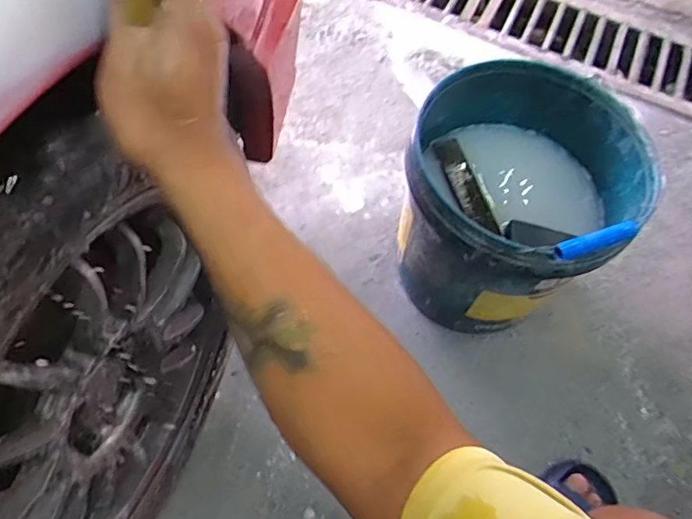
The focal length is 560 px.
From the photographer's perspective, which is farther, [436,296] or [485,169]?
[485,169]

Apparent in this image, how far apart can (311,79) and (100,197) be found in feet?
2.737

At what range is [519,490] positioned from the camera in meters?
0.317

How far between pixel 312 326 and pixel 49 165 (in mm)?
186

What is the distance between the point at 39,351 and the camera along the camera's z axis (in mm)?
442

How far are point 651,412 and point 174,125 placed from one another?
35.08 inches

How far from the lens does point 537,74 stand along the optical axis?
0.874 metres

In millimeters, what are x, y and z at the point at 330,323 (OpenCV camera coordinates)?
(-10, 40, 356)

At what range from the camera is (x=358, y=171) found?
1.083 m

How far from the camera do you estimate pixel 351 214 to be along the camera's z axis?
1004 mm

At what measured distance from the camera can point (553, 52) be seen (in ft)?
4.500

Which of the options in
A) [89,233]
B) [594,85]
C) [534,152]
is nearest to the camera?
[89,233]

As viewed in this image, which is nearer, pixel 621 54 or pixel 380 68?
pixel 380 68

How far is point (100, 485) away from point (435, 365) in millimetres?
528

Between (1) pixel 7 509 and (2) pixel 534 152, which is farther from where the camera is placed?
(2) pixel 534 152

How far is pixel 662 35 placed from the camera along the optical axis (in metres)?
1.610

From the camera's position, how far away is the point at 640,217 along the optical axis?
65.6 cm

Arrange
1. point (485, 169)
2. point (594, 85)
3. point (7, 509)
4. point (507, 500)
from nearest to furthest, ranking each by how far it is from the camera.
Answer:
point (507, 500) < point (7, 509) < point (594, 85) < point (485, 169)

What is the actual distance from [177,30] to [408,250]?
1.962 ft

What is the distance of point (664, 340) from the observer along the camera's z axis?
98.3cm

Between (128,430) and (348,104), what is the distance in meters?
0.799

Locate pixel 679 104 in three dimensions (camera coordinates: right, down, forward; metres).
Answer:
(0.791, -0.368, 1.325)

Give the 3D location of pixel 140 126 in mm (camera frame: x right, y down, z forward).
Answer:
(-113, -73, 308)
